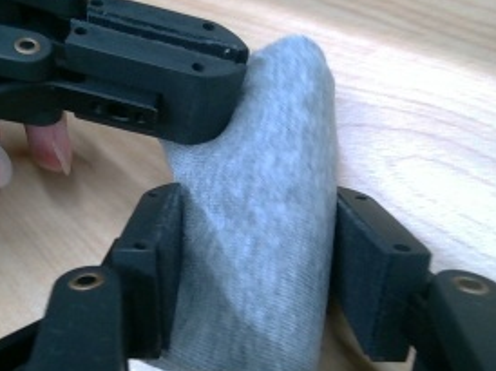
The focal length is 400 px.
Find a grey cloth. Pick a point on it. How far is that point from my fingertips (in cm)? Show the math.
Where the fingertips would meet: at (251, 227), depth ≈ 11.2 cm
Grey cloth: at (256, 176), depth ≈ 8.4 cm
Forward = object depth − fingertip depth = 8.4 − 11.2 = -2.8 cm
Right of the fingertips ≈ -0.1 cm
Down from the fingertips ≈ -1.2 cm
Distance = √(forward² + right² + down²) = √((-2.8)² + (-0.1)² + (-1.2)²) = 3.0 cm
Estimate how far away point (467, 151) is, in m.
0.107
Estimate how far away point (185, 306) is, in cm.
8.0
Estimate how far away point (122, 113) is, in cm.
9.6
